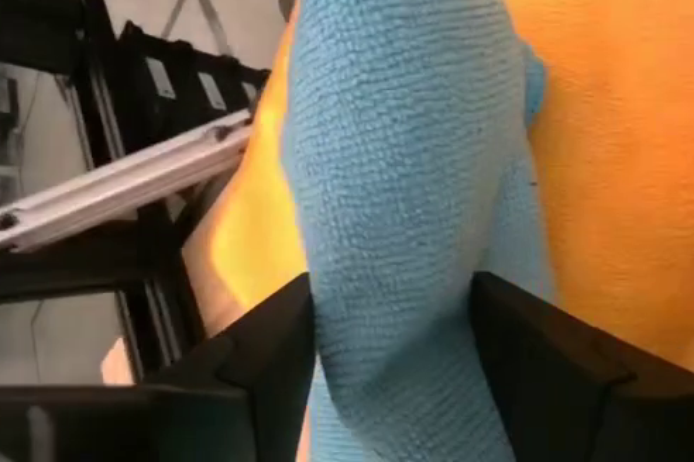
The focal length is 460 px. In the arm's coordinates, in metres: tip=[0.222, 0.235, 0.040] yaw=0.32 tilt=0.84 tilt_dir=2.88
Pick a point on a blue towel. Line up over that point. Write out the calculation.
Blue towel: pixel (391, 237)
Going straight down, the gripper lands at: (402, 288)
Error right in the image ~ 0.010 m (measured in the arm's xy plane; from this camera angle, the point appears left of the landing spot)
Error up in the image ~ 0.012 m
Image right, in the arm's axes = (cos(yaw), sin(yaw)) = (cos(0.32), sin(0.32)) = (0.949, 0.315)
Image up, in the arm's axes = (-sin(yaw), cos(yaw)) = (-0.315, 0.949)
Move = error right * image right + error up * image up = 0.010 * (0.949, 0.315) + 0.012 * (-0.315, 0.949) = (0.006, 0.015) m
Target = tip + move = (0.222, 0.235) + (0.006, 0.015) = (0.228, 0.250) m
Distance to move = sqrt(0.006**2 + 0.015**2) = 0.016 m
Lined up already (within 0.02 m)? 0.016 < 0.02, so yes
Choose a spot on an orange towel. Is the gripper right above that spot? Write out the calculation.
Orange towel: pixel (645, 138)
Going straight down, the gripper lands at: (402, 288)
Error right in the image ~ 0.044 m
Error up in the image ~ 0.036 m
Image right, in the arm's axes = (cos(yaw), sin(yaw)) = (cos(0.32), sin(0.32)) = (0.949, 0.315)
Image up, in the arm's axes = (-sin(yaw), cos(yaw)) = (-0.315, 0.949)
Move = error right * image right + error up * image up = 0.044 * (0.949, 0.315) + 0.036 * (-0.315, 0.949) = (0.030, 0.048) m
Target = tip + move = (0.222, 0.235) + (0.030, 0.048) = (0.252, 0.283) m
Distance to move = sqrt(0.030**2 + 0.048**2) = 0.057 m
Lined up (within 0.02 m)? 0.057 >= 0.02, so no
